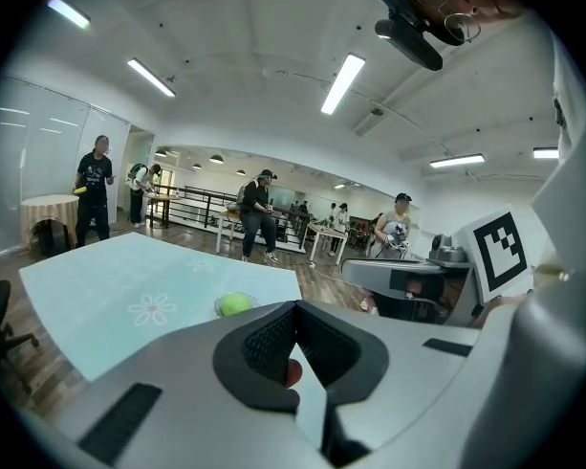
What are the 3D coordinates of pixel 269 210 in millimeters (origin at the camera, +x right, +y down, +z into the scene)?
(-381, -390, 2266)

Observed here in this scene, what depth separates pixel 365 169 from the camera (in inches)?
122.63

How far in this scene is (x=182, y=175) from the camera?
15.403 feet

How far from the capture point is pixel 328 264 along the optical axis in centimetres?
319.3

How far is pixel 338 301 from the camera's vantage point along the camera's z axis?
186.7 cm

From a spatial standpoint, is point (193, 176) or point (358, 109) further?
point (193, 176)

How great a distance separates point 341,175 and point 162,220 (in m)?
4.299

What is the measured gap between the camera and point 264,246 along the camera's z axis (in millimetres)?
3293

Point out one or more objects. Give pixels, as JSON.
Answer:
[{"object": "green vegetable", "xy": [235, 303]}]

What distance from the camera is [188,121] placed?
2.382 meters

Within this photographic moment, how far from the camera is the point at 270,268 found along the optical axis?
834 millimetres

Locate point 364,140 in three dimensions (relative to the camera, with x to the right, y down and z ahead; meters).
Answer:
(1.739, -2.279, 2.926)

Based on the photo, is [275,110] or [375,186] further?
[375,186]

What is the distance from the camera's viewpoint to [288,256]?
3059 mm

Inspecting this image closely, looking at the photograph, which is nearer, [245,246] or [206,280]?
[206,280]

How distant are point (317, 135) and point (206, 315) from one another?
3.545 meters

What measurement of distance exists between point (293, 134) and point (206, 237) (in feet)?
9.478

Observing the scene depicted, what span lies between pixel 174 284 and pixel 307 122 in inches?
140.72
